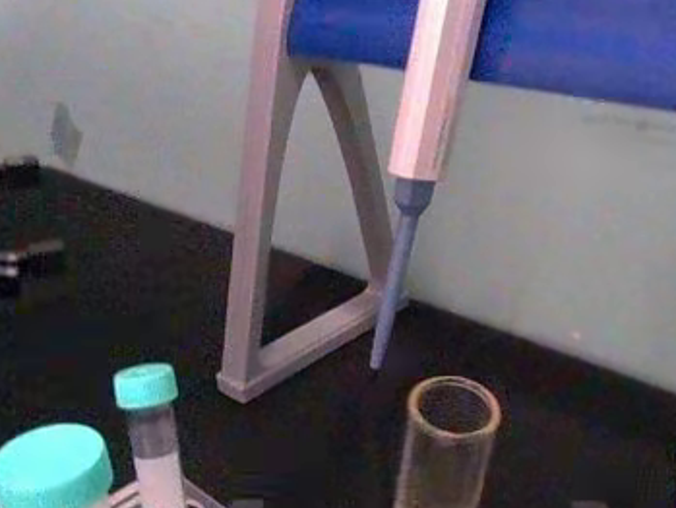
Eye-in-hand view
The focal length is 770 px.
depth of point column 246, row 379 46.8 cm.
Point column 144, row 194 — depth? 81.1 cm.
Depth of point column 585, row 487 from the viewer? 38.8 cm.
How far away from the viewer does point column 138, row 130 sit? 77.5 cm.
Who's closer to the camera, point column 475, row 357 or point column 194, row 254? Point column 475, row 357.
Estimate the camera's range to point column 539, row 499. 38.1 cm.
